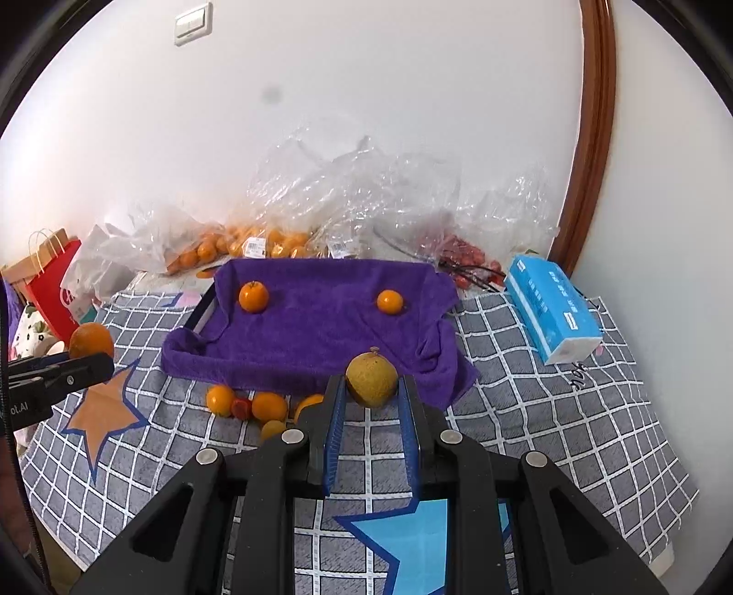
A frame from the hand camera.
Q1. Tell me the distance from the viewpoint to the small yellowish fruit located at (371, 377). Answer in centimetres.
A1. 11.3 centimetres from the camera.

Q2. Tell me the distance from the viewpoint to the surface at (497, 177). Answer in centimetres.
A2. 47.3 centimetres from the camera.

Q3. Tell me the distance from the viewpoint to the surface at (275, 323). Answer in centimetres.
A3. 35.6 centimetres from the camera.

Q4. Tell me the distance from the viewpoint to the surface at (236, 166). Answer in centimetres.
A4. 46.1 centimetres from the camera.

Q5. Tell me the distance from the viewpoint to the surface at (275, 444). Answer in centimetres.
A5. 7.1 centimetres from the camera.

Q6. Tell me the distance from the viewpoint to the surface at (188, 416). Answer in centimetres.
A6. 24.9 centimetres from the camera.

